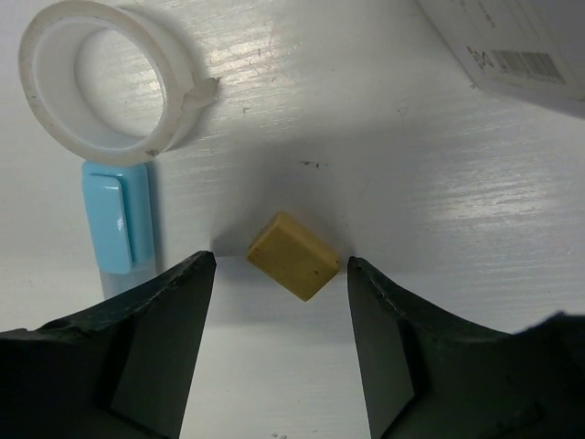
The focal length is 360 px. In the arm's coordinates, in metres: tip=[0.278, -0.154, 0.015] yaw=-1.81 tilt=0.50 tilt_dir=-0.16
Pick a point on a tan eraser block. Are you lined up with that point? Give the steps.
Tan eraser block: at (287, 251)
Where the gripper would land: (277, 262)
Gap right in the picture ≈ 0.004 m
Gap up in the picture ≈ 0.008 m
Picture right, in the arm's axes = (cos(yaw), sin(yaw)) = (cos(-1.81), sin(-1.81)) = (-0.237, -0.972)
Picture up, in the arm's axes = (-sin(yaw), cos(yaw)) = (0.972, -0.237)
Move = gap right * picture right + gap up * picture up = 0.004 * (-0.237, -0.972) + 0.008 * (0.972, -0.237) = (0.007, -0.006) m
New position = tip + move = (0.278, -0.154) + (0.007, -0.006) = (0.285, -0.160) m
Distance to move = sqrt(0.007^2 + (-0.006)^2) = 0.009 m
Lined up (within 0.02 m)? 0.009 < 0.02, so yes
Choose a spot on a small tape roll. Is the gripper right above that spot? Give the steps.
Small tape roll: at (53, 37)
Where the gripper would land: (277, 262)
Gap right in the picture ≈ -0.068 m
Gap up in the picture ≈ 0.083 m
Picture right, in the arm's axes = (cos(yaw), sin(yaw)) = (cos(-1.81), sin(-1.81)) = (-0.237, -0.972)
Picture up, in the arm's axes = (-sin(yaw), cos(yaw)) = (0.972, -0.237)
Move = gap right * picture right + gap up * picture up = -0.068 * (-0.237, -0.972) + 0.083 * (0.972, -0.237) = (0.097, 0.046) m
New position = tip + move = (0.278, -0.154) + (0.097, 0.046) = (0.375, -0.108) m
Distance to move = sqrt(0.097^2 + 0.046^2) = 0.107 m
Lined up (within 0.02 m)? 0.107 >= 0.02, so no
